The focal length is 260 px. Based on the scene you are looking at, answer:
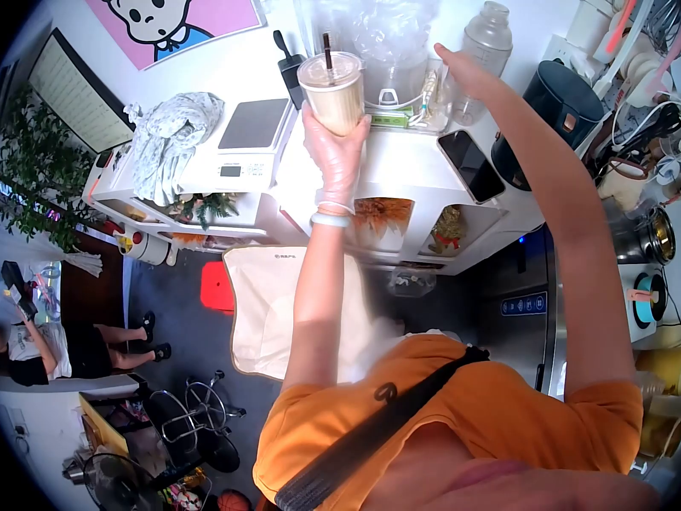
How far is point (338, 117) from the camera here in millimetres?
338

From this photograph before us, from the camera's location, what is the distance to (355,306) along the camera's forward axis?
93.3 centimetres

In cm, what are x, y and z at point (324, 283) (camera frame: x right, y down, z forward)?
(-2.4, 4.1, 38.2)

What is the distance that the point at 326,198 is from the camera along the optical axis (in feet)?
1.24

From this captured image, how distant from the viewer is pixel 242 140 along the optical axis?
48.9cm

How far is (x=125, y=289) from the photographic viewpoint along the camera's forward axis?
5.575 ft

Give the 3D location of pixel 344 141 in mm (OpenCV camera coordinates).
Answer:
(5, -164, 355)

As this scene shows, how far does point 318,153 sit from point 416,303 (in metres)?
1.13

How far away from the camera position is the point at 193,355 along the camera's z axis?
1484 mm

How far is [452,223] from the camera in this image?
2.645 ft

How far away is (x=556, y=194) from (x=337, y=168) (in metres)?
0.29

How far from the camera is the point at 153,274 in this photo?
1.67 m

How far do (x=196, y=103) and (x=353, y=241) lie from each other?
658 millimetres

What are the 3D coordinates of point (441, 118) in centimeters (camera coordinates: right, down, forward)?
(18.7, -25.8, 41.7)

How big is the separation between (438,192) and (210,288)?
1186mm

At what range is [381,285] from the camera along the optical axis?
104.2cm
